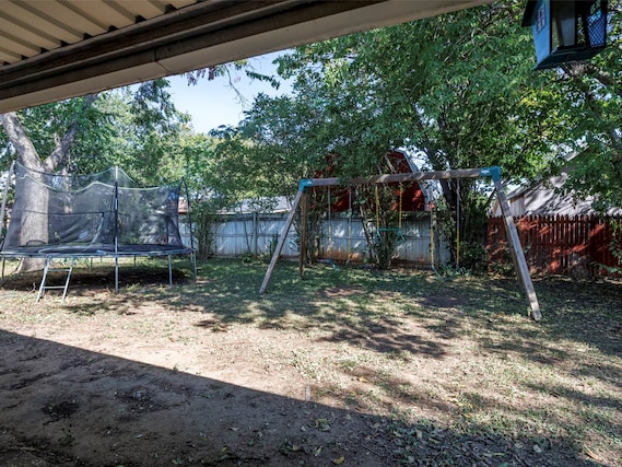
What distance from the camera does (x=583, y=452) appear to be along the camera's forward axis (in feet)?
6.72

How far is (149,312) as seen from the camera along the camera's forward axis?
5.15 metres

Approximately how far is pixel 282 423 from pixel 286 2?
7.41 feet

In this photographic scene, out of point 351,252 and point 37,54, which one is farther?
point 351,252

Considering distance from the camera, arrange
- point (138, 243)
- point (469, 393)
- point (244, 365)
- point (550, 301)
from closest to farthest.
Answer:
point (469, 393)
point (244, 365)
point (550, 301)
point (138, 243)

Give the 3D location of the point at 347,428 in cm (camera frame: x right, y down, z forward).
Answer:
(22, 117, 227)

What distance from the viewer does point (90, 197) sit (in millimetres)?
7330

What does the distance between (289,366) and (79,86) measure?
256cm

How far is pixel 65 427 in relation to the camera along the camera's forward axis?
225cm

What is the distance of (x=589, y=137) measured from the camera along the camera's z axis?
4.82m

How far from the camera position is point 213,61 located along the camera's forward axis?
2083 millimetres

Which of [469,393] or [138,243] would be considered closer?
[469,393]

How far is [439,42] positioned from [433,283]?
14.3 ft

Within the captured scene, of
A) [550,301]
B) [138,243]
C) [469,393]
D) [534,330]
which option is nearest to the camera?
[469,393]

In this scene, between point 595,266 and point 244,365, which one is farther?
point 595,266

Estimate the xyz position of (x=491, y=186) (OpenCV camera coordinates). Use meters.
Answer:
(4.29, -1.12, 9.04)

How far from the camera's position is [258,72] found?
9601mm

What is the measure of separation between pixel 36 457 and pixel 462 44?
251 inches

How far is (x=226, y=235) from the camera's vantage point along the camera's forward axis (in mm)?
12877

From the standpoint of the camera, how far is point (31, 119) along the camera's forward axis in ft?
35.3

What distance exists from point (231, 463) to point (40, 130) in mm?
12592

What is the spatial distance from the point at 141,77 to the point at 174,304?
406cm

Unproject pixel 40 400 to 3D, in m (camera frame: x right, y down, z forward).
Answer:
(-1.87, 1.16, 2.58)
